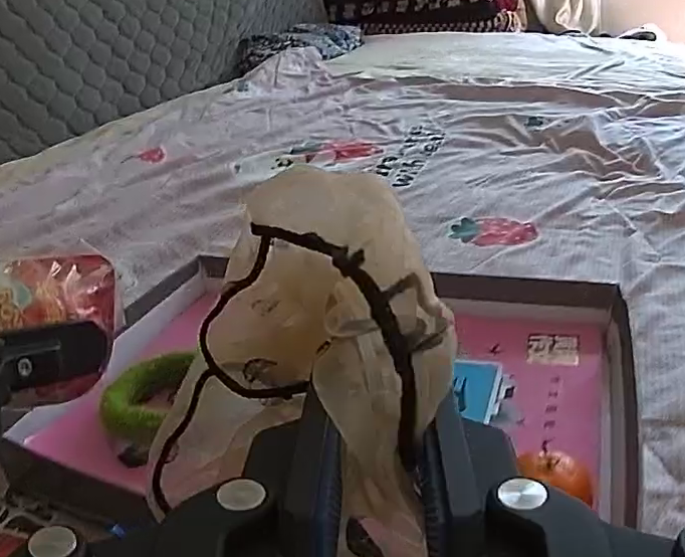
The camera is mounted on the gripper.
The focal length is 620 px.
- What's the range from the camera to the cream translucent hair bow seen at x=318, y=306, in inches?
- The cream translucent hair bow seen at x=318, y=306 sits about 4.2 in away.
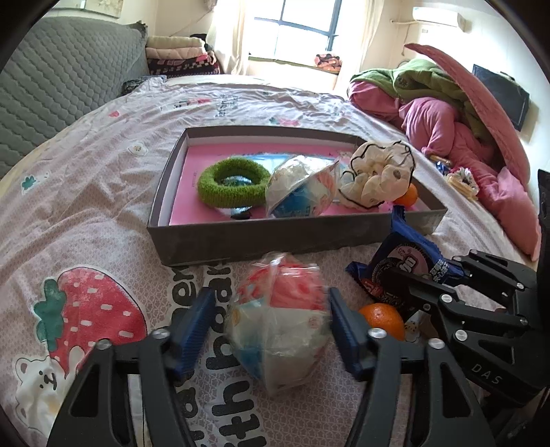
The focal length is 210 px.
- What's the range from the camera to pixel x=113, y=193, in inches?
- Pixel x=113, y=193 sits about 7.5 in away.
